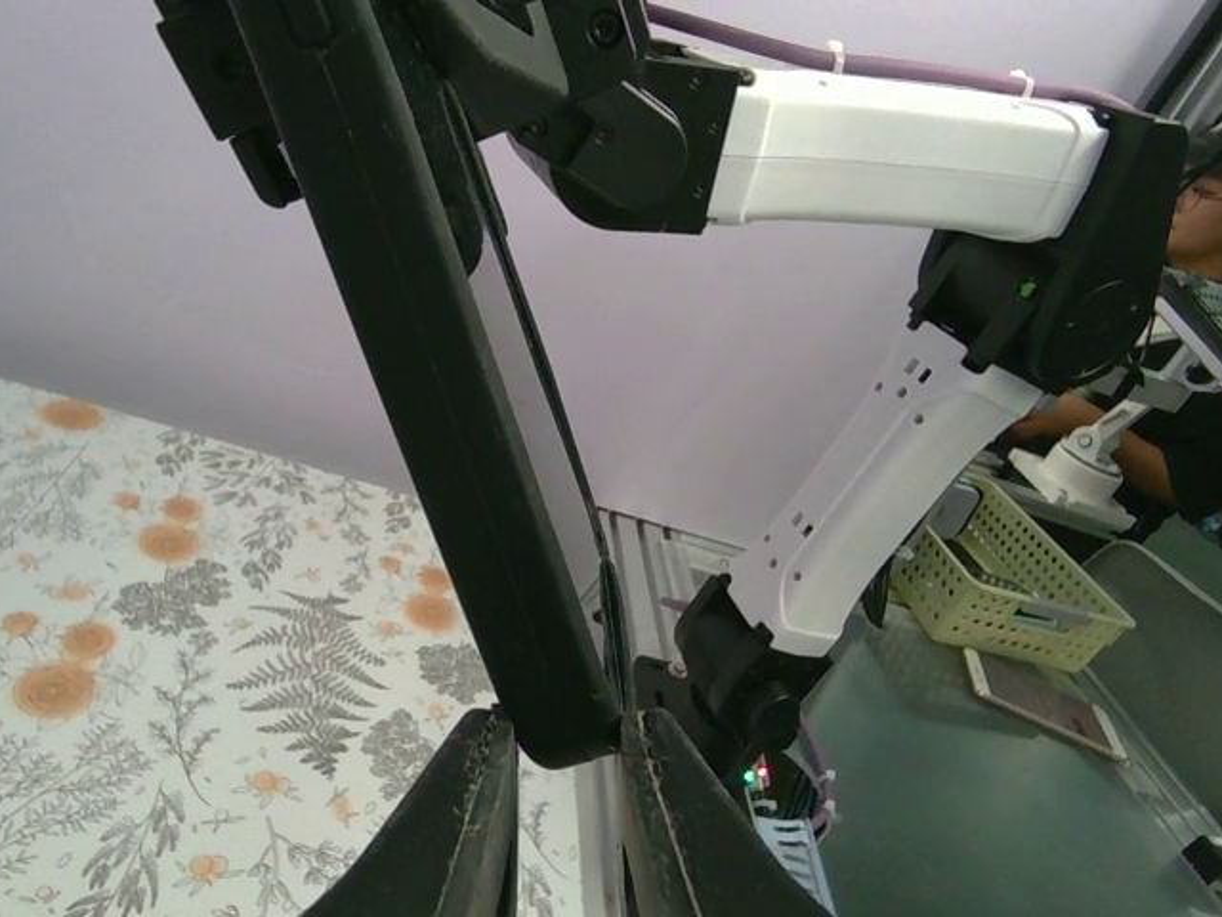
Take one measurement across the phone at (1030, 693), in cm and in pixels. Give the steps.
Actual size: about 15.9 cm
Endpoints: (967, 663), (1115, 734)
Apparent size = sqrt((1115 - 967)^2 + (734 - 663)^2) = 164 px
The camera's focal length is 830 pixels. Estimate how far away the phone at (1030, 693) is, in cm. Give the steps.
Depth = focal length * actual size / apparent size = 830 * 15.9 / 164 = 80.5 cm
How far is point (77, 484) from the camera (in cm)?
61.1
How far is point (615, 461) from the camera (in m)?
0.814
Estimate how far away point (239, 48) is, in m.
0.178
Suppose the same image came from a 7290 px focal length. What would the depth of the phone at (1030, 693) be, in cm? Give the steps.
Depth = focal length * actual size / apparent size = 7290 * 15.9 / 164 = 706.8 cm
